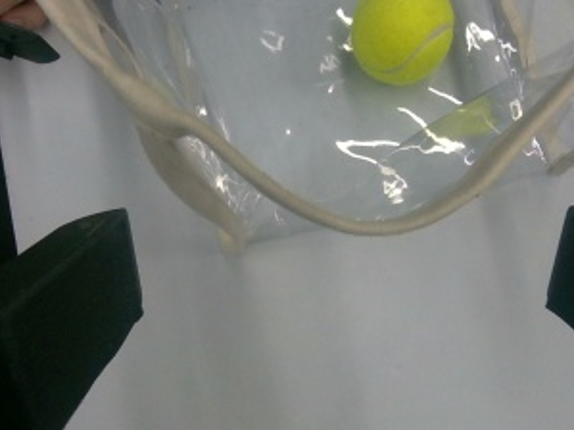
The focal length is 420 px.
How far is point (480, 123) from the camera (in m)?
0.304
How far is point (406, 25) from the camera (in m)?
0.250
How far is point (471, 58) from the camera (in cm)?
31.0
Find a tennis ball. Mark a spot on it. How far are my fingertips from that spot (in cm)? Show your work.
Where the fingertips would meet: pixel (347, 254), depth ≈ 11.2 cm
Tennis ball: pixel (400, 27), depth ≈ 25.1 cm
Forward = object depth - fingertip depth = 25.1 - 11.2 = 13.9 cm
Right of the fingertips ≈ 4.3 cm
Down from the fingertips ≈ -12.9 cm
Distance = √(forward² + right² + down²) = √(13.9² + 4.3² + (-12.9)²) = 19.4 cm
